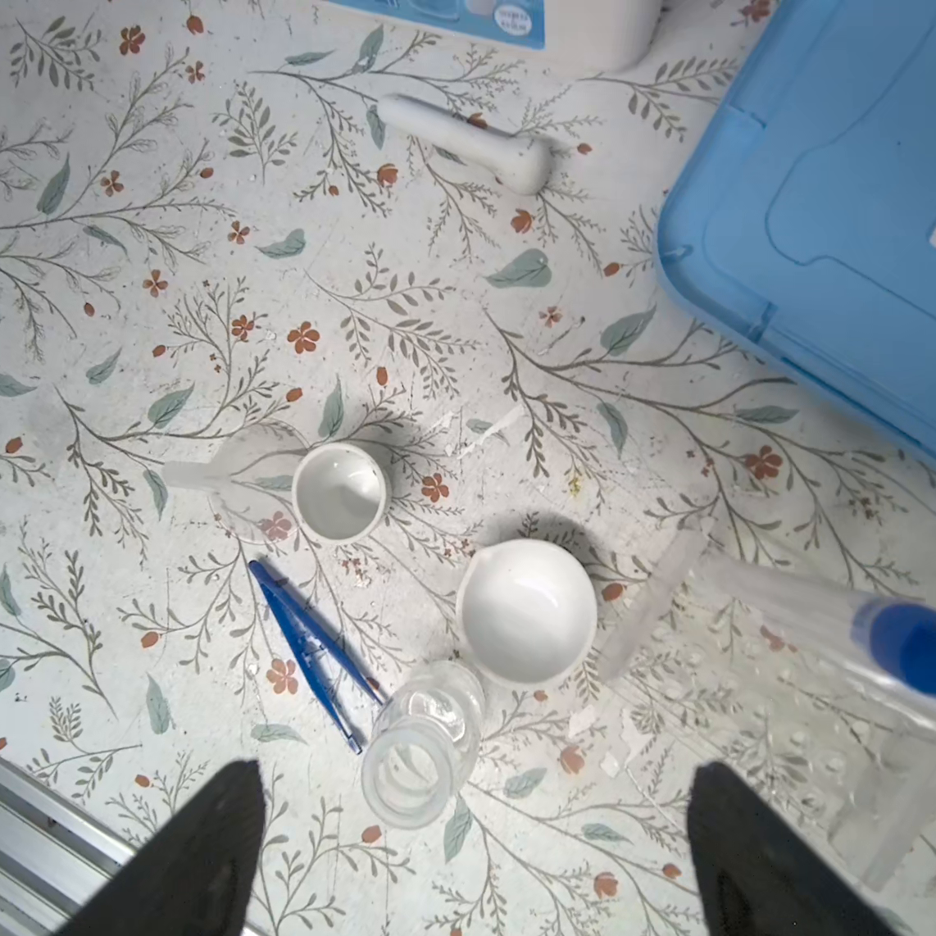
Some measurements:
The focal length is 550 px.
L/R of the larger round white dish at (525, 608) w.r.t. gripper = Right.
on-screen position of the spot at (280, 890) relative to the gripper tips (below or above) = Below.
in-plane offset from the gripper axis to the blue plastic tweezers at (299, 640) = Left by 8.9 cm; down by 11.2 cm.
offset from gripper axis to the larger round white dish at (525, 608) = Right by 2.6 cm; down by 8.4 cm.
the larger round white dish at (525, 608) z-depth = 26.6 cm.
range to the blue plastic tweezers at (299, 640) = 28.8 cm.
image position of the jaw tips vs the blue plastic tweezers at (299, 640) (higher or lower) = Lower.
